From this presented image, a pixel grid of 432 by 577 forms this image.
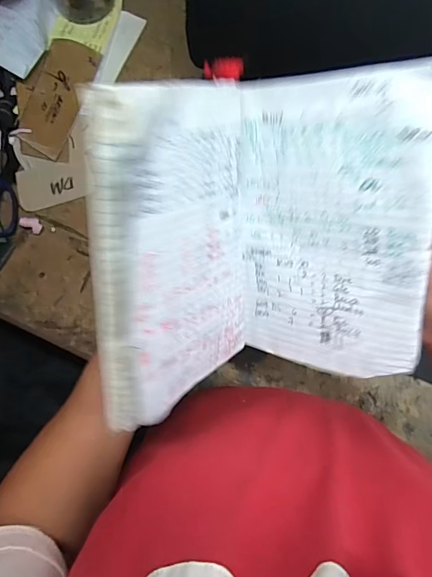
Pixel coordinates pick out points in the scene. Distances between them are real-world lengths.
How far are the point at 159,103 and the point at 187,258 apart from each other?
8.8cm

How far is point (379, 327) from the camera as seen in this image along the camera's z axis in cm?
28.5

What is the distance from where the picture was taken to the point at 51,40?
580 millimetres

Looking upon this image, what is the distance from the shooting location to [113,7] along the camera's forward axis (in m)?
0.59

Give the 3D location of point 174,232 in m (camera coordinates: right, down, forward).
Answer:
(-0.023, -0.031, 0.233)

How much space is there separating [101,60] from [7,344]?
46.3 centimetres

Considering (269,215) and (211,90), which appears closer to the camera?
(211,90)

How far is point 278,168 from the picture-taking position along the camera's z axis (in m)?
0.28

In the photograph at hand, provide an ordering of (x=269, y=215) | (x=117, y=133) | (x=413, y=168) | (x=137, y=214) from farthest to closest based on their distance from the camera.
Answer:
1. (x=269, y=215)
2. (x=413, y=168)
3. (x=137, y=214)
4. (x=117, y=133)

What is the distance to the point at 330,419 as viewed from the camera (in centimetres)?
32.2

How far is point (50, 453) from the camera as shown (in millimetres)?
306

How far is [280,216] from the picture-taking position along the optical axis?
0.30 meters

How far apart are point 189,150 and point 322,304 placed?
14.7cm

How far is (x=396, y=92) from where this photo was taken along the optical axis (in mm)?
217

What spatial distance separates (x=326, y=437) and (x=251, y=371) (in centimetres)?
23.3

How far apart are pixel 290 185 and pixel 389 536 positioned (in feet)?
0.67

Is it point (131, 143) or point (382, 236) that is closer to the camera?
point (131, 143)

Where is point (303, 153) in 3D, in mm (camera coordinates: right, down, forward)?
(54, -83, 261)

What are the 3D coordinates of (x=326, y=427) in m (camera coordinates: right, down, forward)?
(0.081, 0.102, 0.305)

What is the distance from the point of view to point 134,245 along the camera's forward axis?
8.26 inches

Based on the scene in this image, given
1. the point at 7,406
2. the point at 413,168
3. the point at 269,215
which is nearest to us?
the point at 413,168

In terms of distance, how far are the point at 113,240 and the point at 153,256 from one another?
0.096 ft

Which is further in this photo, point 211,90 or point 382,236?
point 382,236
